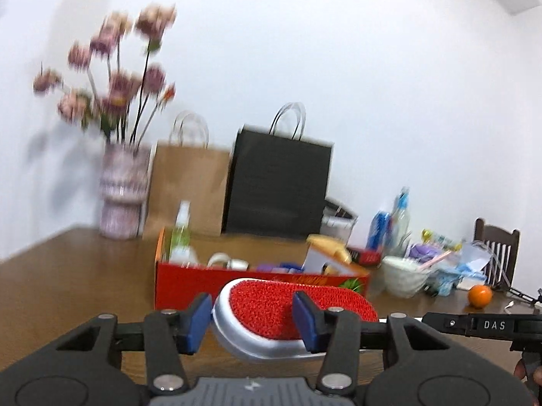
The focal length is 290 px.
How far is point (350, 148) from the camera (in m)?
0.870
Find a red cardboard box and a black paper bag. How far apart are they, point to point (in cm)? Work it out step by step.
Red cardboard box: at (193, 283), depth ~ 35.5 cm
Black paper bag: at (277, 186), depth ~ 73.6 cm
Offset across the image ~ 22.4 cm
Depth offset = 73.6 - 35.5 = 38.1 cm
Straight-line distance = sqrt(offset across the image**2 + depth offset**2) = sqrt(22.4**2 + 38.1**2) = 44.2 cm
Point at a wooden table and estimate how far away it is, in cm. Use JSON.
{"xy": [43, 279], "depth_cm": 35.5}
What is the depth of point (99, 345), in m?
0.073
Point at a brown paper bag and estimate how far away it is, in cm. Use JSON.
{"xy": [189, 186], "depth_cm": 73.8}
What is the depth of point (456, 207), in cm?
99.8
